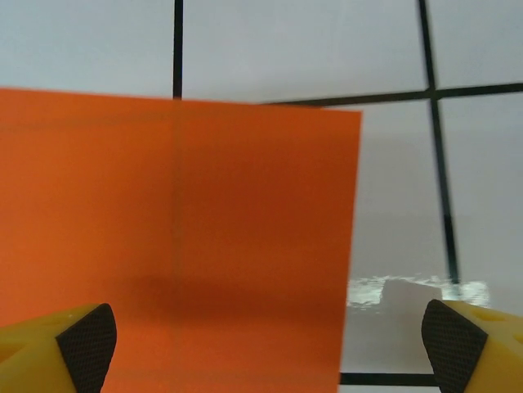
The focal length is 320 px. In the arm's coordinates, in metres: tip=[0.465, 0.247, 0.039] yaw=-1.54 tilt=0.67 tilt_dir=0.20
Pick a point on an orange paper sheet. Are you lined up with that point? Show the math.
Orange paper sheet: pixel (172, 246)
Spot straight below the gripper: (276, 308)
Error right in the image: about -0.040 m
Error up in the image: about 0.023 m
Image right, in the arm's axes = (cos(yaw), sin(yaw)) = (cos(-1.54), sin(-1.54)) = (0.031, -1.000)
Image up, in the arm's axes = (-sin(yaw), cos(yaw)) = (1.000, 0.031)
Move = error right * image right + error up * image up = -0.040 * (0.031, -1.000) + 0.023 * (1.000, 0.031) = (0.022, 0.041) m
Target = tip + move = (0.465, 0.247) + (0.022, 0.041) = (0.487, 0.288) m
Distance to move = sqrt(0.022^2 + 0.041^2) = 0.047 m
Lined up (within 0.02 m)? 0.047 >= 0.02, so no
